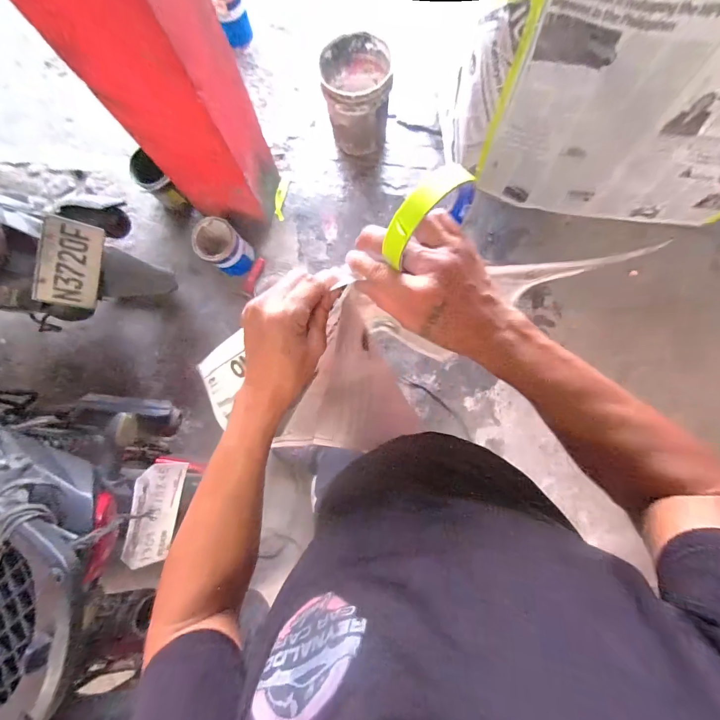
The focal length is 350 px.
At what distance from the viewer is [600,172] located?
81.1cm

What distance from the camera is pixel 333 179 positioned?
1.482 metres

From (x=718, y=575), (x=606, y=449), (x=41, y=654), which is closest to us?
(x=718, y=575)

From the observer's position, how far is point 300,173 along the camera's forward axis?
4.877 ft

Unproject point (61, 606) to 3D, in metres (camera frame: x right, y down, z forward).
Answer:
(-0.328, 0.271, 0.381)

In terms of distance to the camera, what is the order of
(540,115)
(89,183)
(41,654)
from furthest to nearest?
(89,183) → (540,115) → (41,654)

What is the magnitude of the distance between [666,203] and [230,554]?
3.897ft

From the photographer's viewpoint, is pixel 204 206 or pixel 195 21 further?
pixel 204 206

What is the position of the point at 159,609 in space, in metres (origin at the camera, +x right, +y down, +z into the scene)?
(-0.182, 0.228, 0.316)

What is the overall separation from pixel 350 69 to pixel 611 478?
164.5 cm

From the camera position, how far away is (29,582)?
1.289ft

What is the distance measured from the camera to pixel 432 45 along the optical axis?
1421 mm

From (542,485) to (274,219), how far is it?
1.472m

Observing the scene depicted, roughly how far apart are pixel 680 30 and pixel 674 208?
1.472 ft

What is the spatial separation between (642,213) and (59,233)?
4.962 ft

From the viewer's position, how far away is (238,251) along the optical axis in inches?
51.60

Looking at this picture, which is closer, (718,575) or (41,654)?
(718,575)

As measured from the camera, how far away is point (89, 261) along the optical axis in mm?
966

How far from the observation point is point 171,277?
1.417 m

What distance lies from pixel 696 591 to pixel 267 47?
2.136 meters

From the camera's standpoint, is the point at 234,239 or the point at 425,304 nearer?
the point at 425,304

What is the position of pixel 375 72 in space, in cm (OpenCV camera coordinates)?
(6.2, -115.1, 138.8)

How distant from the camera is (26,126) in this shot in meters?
1.454
